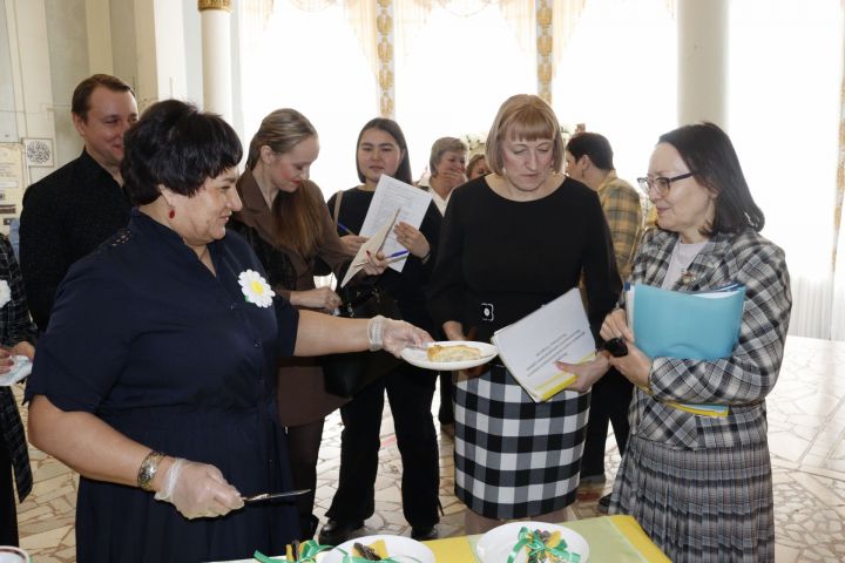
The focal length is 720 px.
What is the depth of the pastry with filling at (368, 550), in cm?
141.6
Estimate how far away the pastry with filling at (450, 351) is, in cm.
209.8
